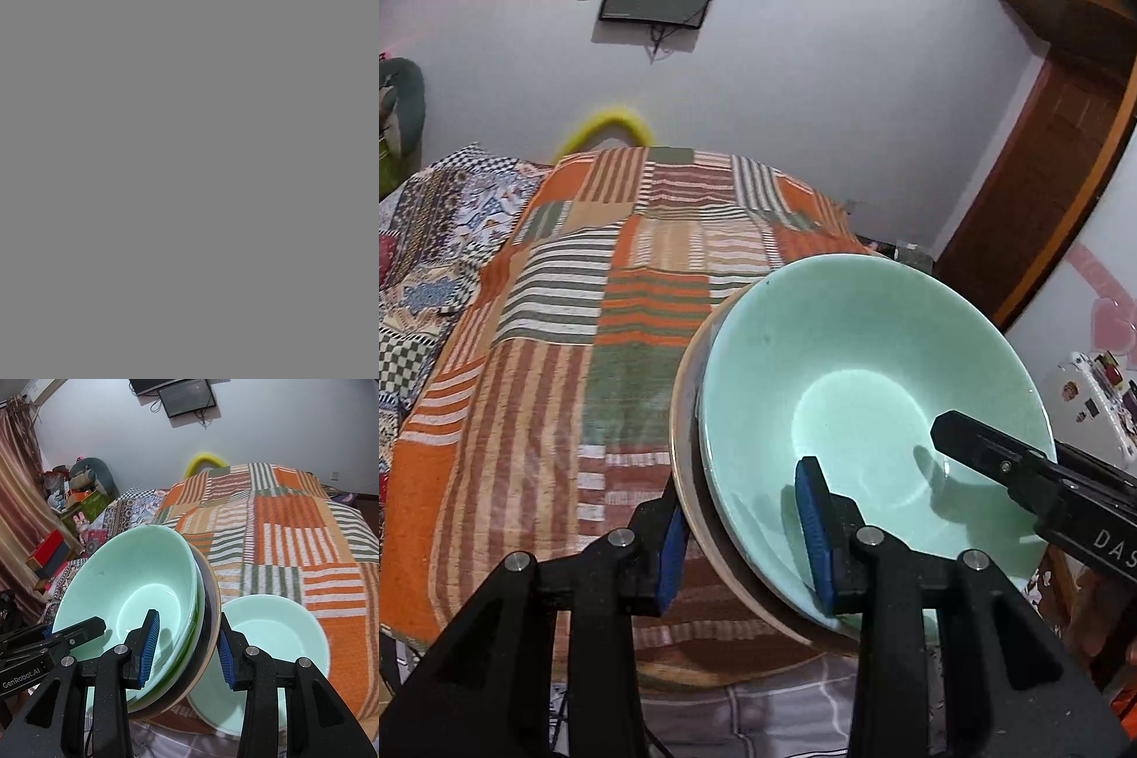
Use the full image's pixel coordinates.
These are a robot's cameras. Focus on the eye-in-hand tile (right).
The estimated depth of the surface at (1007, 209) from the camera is 160.5 cm.
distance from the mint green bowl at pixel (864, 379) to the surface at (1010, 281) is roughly 216.8 cm
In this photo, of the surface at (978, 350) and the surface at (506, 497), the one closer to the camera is the surface at (978, 350).
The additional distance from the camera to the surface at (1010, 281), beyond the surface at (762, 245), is 120.9 cm.
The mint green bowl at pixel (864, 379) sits 15.8 cm from the camera.
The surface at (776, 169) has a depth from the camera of 78.1 cm.
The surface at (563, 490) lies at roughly 22.6 cm from the camera.
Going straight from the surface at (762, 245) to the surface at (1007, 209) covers 207.7 cm.
